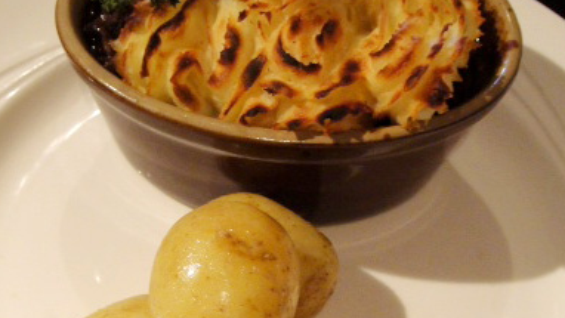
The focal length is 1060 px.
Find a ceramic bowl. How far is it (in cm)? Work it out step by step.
Location: (278, 154)
Edge pixels: (74, 65), (465, 132)
Apparent size = sqrt((465 - 74)**2 + (132 - 65)**2) = 397 px
Actual size ~ 12.8 cm
Distance from the camera = focal length * actual size / apparent size = 1060 * 12.8 / 397 = 34.2 cm
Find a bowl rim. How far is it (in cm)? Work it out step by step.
Location: (272, 135)
Edge pixels: (64, 46), (516, 64)
Apparent size = sqrt((516 - 64)**2 + (64 - 46)**2) = 452 px
Actual size ~ 14.4 cm
Distance from the camera = focal length * actual size / apparent size = 1060 * 14.4 / 452 = 33.8 cm
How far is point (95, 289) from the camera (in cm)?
35.1
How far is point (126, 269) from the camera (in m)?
0.357
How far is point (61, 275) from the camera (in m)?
0.355
